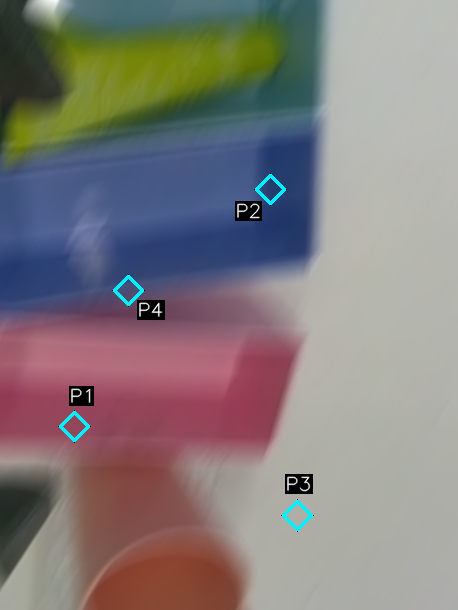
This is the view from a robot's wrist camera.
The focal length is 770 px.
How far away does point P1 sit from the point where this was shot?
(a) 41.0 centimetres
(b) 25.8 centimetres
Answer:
(a) 41.0 centimetres
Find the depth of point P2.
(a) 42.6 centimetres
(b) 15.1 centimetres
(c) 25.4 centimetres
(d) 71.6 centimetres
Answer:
(a) 42.6 centimetres
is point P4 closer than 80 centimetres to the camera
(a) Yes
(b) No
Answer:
(a) Yes
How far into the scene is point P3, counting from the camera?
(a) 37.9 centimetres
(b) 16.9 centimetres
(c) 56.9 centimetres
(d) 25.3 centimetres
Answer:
(c) 56.9 centimetres
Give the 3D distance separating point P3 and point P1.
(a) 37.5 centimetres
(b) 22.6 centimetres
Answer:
(b) 22.6 centimetres
